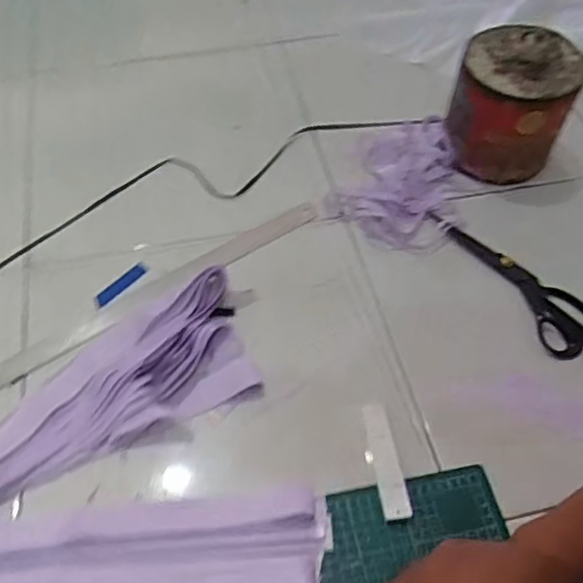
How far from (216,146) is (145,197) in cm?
38.5

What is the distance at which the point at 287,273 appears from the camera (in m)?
0.749

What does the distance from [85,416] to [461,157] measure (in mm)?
559

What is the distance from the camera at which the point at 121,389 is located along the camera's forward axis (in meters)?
0.651

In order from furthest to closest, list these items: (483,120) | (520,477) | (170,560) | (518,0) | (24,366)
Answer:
(518,0)
(483,120)
(24,366)
(520,477)
(170,560)

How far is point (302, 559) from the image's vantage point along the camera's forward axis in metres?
0.569

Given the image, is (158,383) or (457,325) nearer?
(158,383)

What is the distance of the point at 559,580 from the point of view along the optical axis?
0.449 meters

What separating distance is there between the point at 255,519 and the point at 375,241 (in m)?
0.370

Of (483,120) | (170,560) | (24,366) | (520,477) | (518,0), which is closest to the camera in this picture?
(170,560)

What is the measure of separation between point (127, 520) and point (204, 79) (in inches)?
29.38

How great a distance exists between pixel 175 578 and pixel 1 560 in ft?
0.512

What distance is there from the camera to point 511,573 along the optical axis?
1.523ft

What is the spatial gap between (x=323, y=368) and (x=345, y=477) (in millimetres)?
122

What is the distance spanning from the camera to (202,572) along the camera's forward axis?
0.557 metres

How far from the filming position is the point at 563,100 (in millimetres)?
751

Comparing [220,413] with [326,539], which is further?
[220,413]

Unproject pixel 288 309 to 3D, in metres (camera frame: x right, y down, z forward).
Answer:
(-0.003, 0.020, 0.723)

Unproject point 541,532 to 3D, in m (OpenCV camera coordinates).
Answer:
(0.181, 0.175, 0.463)

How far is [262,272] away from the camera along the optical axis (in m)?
0.744

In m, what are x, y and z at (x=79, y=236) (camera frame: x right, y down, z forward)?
(-0.269, -0.069, 0.797)

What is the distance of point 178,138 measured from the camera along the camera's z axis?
4.118ft

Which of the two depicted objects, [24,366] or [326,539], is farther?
[24,366]
